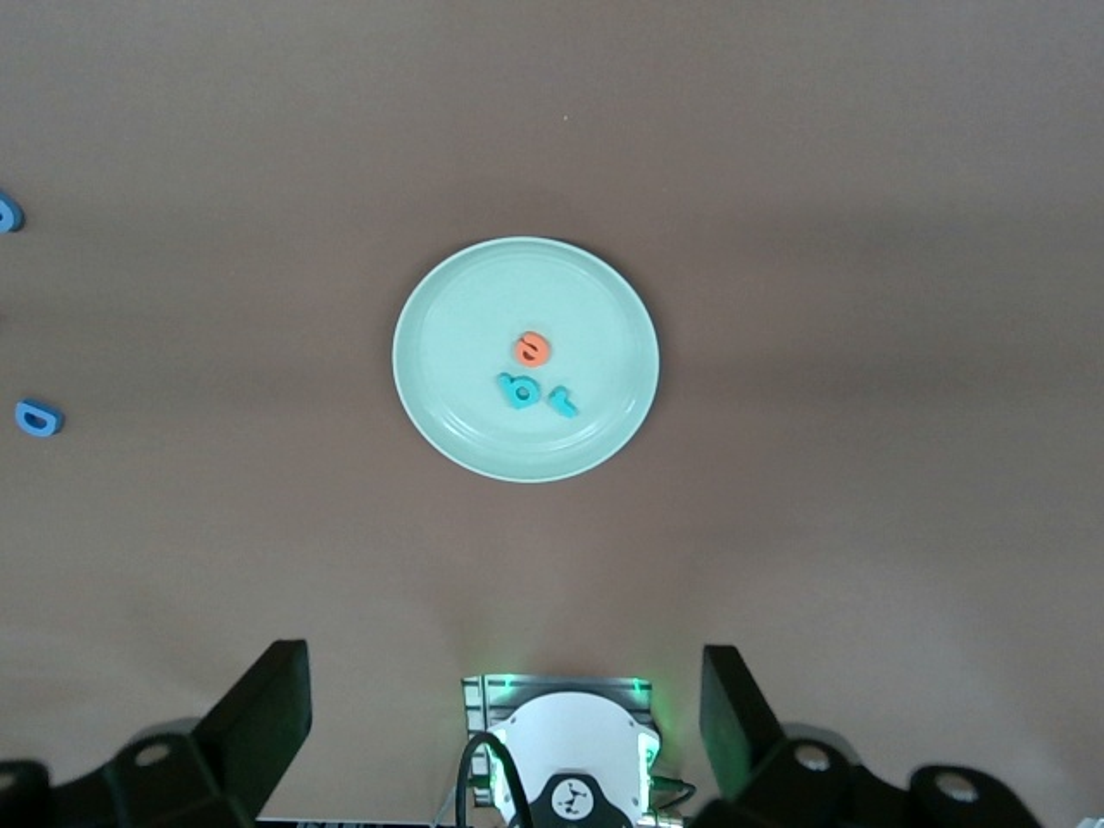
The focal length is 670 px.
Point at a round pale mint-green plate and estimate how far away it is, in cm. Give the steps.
Location: (504, 288)
Endpoints: (394, 359), (658, 359)
Size in pixels = 658 - 394 = 264 px
Actual size ≈ 19.7 cm
Depth = focal length * actual size / size in pixels = 670 * 19.7 / 264 = 50.0 cm
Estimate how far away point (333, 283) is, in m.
0.499
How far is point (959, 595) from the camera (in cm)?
62.3
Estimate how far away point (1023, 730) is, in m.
0.709
